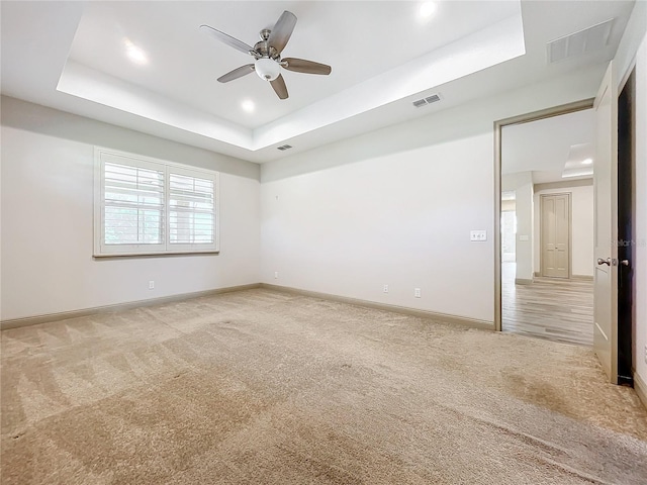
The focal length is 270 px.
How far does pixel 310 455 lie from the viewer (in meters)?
1.33

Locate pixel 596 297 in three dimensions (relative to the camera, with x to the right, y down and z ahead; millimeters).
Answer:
(2558, 515, 2482)

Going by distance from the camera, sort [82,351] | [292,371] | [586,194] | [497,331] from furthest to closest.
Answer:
[586,194]
[497,331]
[82,351]
[292,371]

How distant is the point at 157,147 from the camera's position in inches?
179

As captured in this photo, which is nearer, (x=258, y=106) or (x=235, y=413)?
(x=235, y=413)

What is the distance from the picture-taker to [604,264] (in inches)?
85.5

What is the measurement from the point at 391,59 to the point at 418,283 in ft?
9.44

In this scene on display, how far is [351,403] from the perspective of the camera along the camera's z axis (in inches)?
69.2

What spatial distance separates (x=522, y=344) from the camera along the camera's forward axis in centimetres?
277

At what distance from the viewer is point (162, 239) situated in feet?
15.1

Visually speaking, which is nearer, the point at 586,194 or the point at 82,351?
the point at 82,351

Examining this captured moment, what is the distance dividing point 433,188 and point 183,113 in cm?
398

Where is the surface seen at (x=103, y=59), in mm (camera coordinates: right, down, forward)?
(-2565, -2141, 3096)

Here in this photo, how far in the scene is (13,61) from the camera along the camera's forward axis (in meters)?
2.59

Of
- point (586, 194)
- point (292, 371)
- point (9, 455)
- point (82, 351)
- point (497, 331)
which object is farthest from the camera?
point (586, 194)

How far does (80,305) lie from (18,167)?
6.34ft

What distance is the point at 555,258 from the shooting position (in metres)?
7.82

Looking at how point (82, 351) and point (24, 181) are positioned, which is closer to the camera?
point (82, 351)

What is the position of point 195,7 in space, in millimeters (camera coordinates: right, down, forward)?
(-1165, -2142, 2418)

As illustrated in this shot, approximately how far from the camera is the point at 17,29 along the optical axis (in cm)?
223

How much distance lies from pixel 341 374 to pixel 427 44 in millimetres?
3432

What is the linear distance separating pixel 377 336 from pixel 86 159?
4691 millimetres

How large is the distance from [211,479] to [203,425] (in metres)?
0.40
